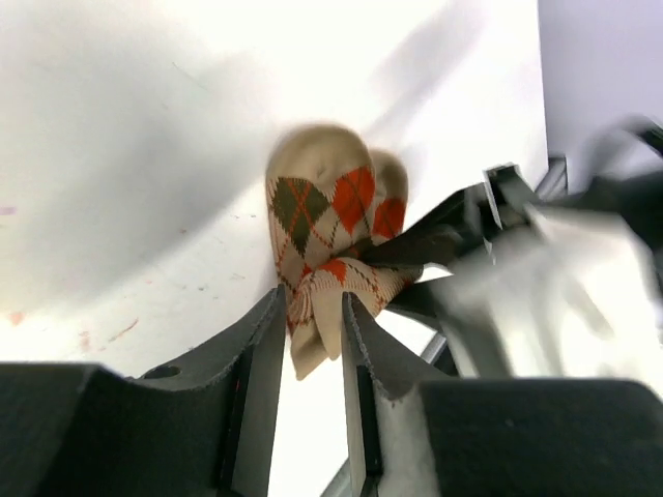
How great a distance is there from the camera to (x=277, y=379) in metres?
0.12

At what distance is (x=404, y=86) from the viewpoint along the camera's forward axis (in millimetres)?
282

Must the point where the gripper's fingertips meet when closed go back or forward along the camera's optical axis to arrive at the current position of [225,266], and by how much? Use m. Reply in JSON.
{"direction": "forward", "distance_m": 0.061}

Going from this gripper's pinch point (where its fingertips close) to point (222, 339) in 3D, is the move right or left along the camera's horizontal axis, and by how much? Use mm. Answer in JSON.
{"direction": "left", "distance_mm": 20}

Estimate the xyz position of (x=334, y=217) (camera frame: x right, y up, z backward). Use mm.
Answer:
(3, 20, -246)

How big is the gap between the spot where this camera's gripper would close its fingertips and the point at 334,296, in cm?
5.9

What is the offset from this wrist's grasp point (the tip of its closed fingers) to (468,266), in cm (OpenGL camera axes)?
(5.9, 1.2, -0.6)

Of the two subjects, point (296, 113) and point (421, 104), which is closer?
point (296, 113)

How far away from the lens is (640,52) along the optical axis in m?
0.41

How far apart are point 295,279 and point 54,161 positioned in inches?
5.06

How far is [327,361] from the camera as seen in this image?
0.28 metres

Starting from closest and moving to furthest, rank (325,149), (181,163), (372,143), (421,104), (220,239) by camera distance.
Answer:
1. (181,163)
2. (220,239)
3. (325,149)
4. (372,143)
5. (421,104)

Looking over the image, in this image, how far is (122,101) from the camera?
0.16 metres

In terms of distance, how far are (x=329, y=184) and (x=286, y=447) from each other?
0.18m

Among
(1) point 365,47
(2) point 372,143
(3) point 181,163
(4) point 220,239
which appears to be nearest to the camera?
(3) point 181,163

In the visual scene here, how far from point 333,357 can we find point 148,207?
0.366 feet

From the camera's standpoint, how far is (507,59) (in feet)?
1.24

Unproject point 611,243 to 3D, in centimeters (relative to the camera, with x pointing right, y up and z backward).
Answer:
(10.3, 0.3, -14.7)

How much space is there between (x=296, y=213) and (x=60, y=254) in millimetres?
114

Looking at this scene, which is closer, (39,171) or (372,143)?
(39,171)

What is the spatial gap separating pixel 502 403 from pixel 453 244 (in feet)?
0.46

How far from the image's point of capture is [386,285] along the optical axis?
232 mm

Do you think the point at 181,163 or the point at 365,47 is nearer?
the point at 181,163

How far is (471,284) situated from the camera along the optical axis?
150 millimetres

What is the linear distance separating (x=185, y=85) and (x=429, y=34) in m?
0.19

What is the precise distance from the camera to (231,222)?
0.682 feet

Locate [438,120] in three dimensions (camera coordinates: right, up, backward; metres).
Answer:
(0.086, 0.103, -0.319)
